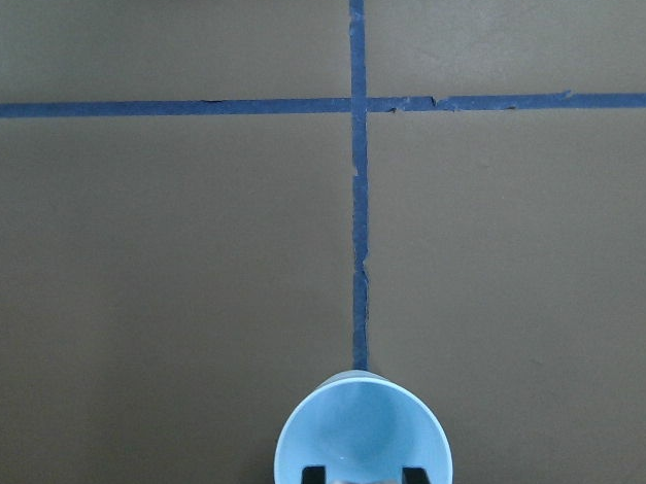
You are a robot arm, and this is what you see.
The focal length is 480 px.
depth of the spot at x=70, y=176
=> about 31.0 centimetres
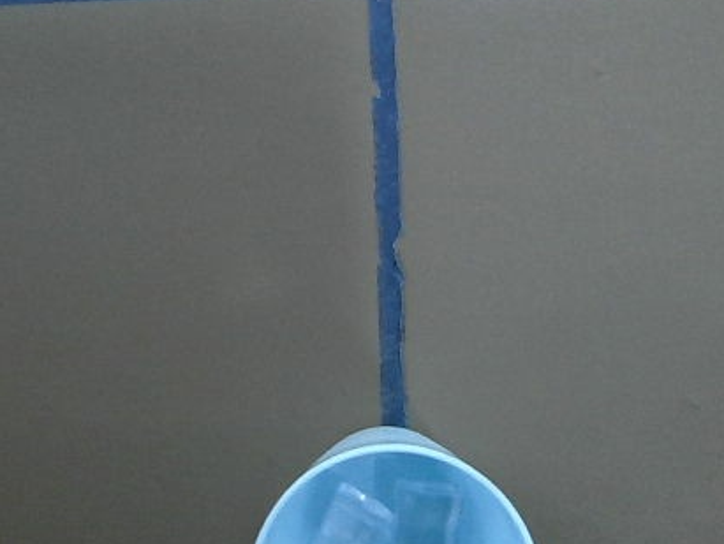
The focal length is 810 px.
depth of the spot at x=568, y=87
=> about 30.1 centimetres
